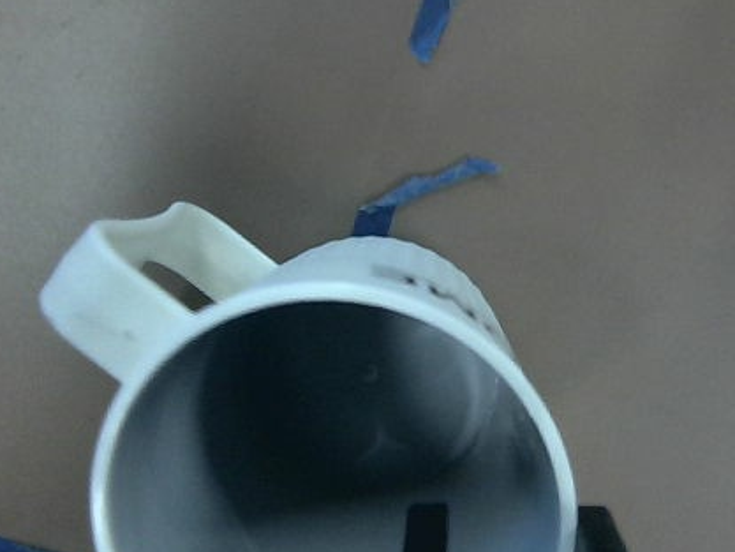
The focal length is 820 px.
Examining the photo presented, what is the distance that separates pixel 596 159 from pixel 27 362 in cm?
17.7

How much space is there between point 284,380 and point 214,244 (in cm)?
4.3

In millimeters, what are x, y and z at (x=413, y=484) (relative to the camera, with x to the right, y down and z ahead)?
(13, 60, 236)

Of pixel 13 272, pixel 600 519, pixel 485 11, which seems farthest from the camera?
pixel 13 272

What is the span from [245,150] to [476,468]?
0.11m

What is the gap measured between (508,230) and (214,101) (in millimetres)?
91

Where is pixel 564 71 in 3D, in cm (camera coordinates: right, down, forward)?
(5.5, -5.8, 22.4)

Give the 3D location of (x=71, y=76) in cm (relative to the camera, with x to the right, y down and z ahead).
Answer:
(-8.1, -5.5, 23.1)

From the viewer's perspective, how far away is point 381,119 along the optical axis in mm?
230

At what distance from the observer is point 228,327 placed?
0.21 metres

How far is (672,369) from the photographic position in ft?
0.80

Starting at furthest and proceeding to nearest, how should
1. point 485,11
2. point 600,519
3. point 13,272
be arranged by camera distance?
point 13,272
point 485,11
point 600,519

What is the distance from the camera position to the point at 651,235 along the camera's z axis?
0.23 meters

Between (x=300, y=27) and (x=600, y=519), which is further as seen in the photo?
(x=300, y=27)

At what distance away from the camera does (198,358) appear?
0.19 metres

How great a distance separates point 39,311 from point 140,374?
0.393ft

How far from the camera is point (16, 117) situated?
235mm

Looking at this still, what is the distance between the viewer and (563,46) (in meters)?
0.22

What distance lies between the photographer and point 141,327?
6.38 inches

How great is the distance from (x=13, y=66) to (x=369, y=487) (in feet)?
0.50

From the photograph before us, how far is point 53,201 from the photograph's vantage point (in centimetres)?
24.0

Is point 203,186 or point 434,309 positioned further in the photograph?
point 203,186

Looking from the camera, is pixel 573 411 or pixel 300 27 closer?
pixel 300 27
